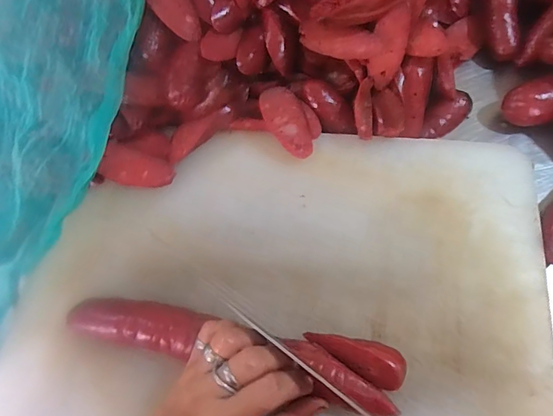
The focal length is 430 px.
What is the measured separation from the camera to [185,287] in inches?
14.67

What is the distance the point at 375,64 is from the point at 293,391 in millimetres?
289

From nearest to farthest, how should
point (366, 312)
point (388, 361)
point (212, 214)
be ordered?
point (388, 361) < point (366, 312) < point (212, 214)

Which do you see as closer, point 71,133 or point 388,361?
point 388,361

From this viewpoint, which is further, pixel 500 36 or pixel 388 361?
pixel 500 36

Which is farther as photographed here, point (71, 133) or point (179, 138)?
point (179, 138)

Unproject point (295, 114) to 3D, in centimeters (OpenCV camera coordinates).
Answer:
(1.8, -8.8, 40.4)

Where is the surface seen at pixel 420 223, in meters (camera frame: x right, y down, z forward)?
(0.124, 0.013, 0.362)

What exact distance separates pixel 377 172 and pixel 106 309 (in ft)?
0.82

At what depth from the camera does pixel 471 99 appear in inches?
16.84

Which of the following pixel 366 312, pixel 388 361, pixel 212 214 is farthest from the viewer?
pixel 212 214

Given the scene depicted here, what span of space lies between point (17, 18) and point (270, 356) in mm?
340

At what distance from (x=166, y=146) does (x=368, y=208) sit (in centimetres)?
20.2

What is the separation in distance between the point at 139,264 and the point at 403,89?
292 mm

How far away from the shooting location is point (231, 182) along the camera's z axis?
41.2 centimetres

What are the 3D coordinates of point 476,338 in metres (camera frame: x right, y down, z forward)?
(0.154, 0.100, 0.326)

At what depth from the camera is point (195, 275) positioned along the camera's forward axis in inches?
14.88

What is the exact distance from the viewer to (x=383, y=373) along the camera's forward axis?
306 mm

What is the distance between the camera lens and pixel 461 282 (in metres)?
0.34

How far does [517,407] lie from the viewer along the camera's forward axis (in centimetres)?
30.8

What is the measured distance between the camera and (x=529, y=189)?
36.9 cm

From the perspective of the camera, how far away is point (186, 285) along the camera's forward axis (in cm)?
37.3

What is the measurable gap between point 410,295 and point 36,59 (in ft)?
1.19
